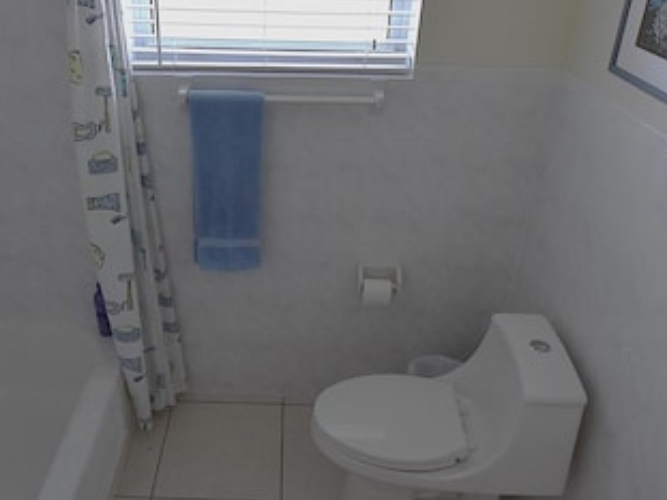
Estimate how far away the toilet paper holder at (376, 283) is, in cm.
211.1
